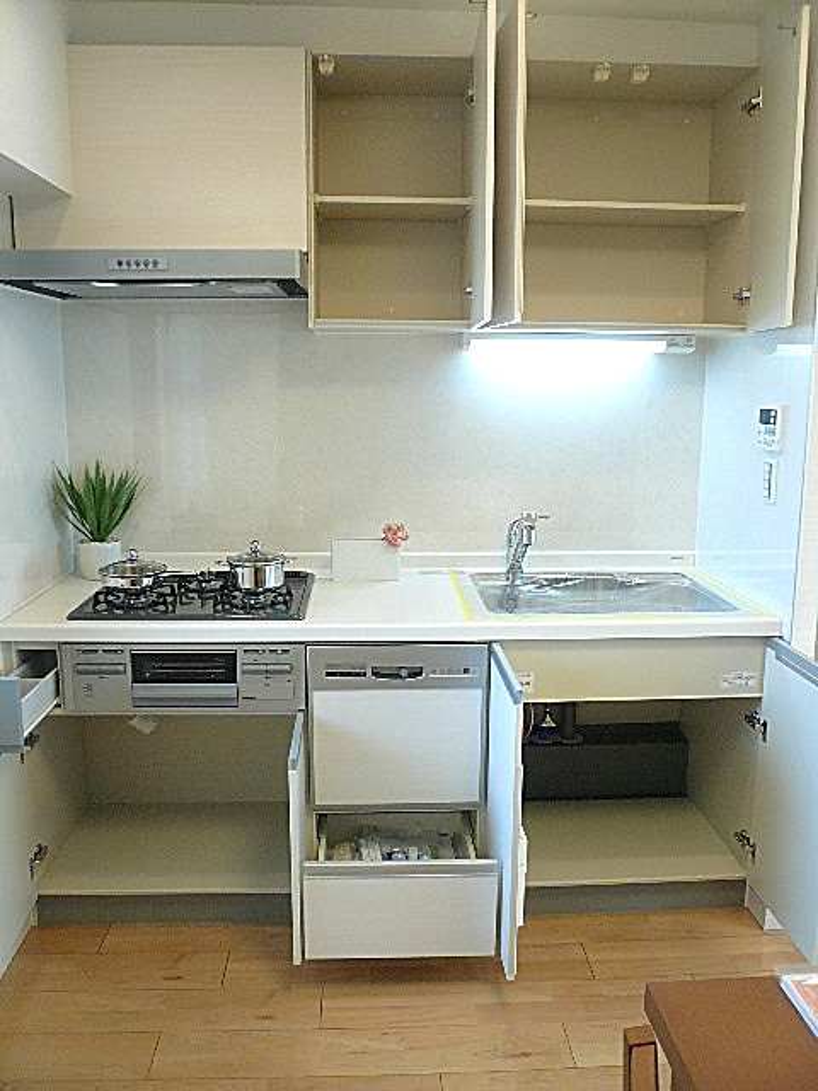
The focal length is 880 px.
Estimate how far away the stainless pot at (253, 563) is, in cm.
236.4
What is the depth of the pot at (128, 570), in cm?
236.7
